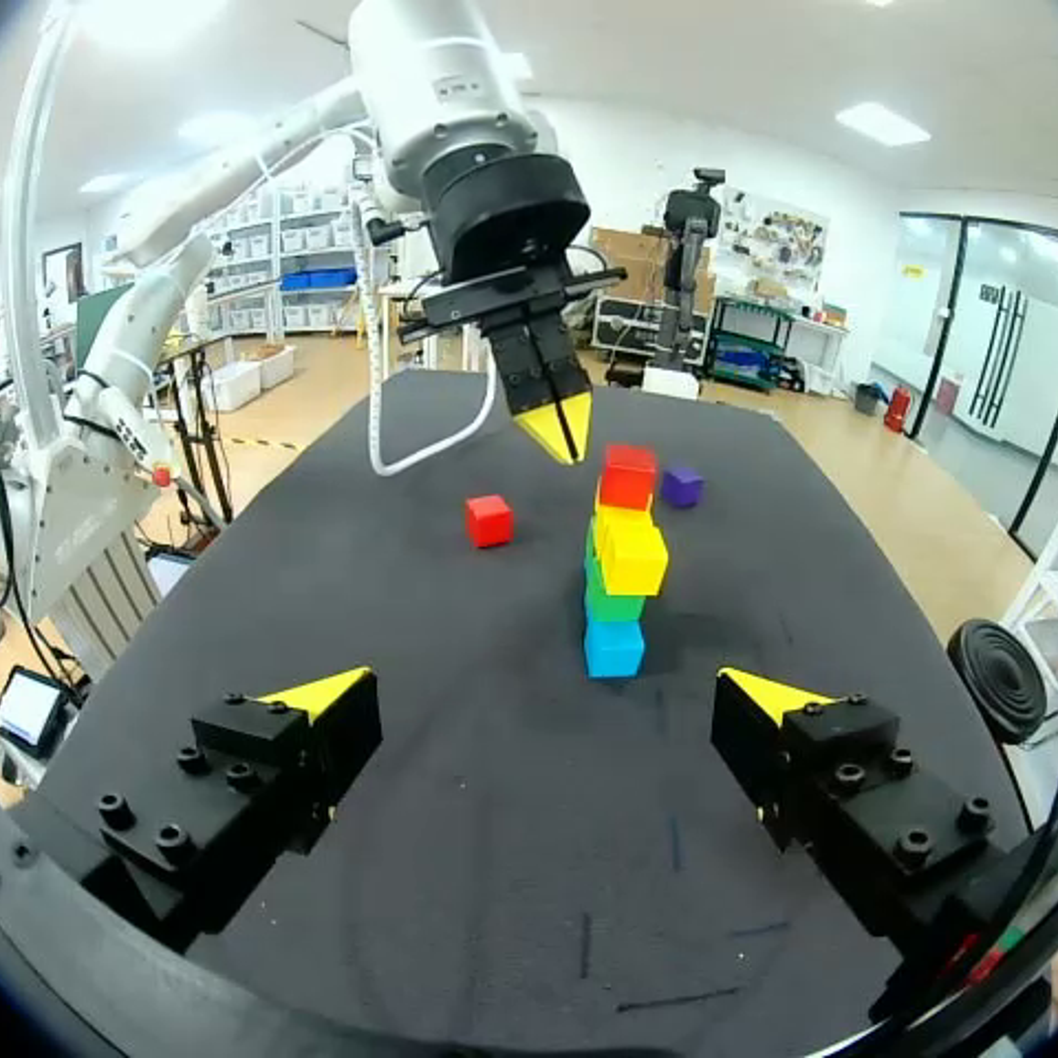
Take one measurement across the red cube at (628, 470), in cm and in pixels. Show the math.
True size ≈ 3.7 cm
Edges: (623, 508), (632, 449)
Size in the image = √((632 - 623)² + (508 - 449)²) = 60 px
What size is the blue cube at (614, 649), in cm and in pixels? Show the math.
True size ≈ 3.5 cm
Edges: (585, 649), (642, 649)
Size in the image = 642 - 585 = 57 px
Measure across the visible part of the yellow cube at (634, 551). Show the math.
True size ≈ 4.2 cm
Edges: (634, 521), (634, 594)
Size in the image = 594 - 521 = 73 px
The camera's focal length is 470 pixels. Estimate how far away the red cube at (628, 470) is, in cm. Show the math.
Depth = focal length × true size / size in the image = 470 × 3.7 / 60 = 29.0 cm
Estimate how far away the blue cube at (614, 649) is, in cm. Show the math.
Depth = focal length × true size / size in the image = 470 × 3.5 / 57 = 28.9 cm
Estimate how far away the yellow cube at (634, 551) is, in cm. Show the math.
Depth = focal length × true size / size in the image = 470 × 4.2 / 73 = 27.0 cm
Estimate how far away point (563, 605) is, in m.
0.337
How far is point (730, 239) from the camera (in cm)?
372.6
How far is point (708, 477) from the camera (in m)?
0.536
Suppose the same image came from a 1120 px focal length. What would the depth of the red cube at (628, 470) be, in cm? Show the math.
Depth = focal length × true size / size in the image = 1120 × 3.7 / 60 = 69.1 cm
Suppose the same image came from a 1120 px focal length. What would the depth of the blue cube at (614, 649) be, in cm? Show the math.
Depth = focal length × true size / size in the image = 1120 × 3.5 / 57 = 68.8 cm
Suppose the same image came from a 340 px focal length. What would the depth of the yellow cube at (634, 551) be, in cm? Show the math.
Depth = focal length × true size / size in the image = 340 × 4.2 / 73 = 19.6 cm
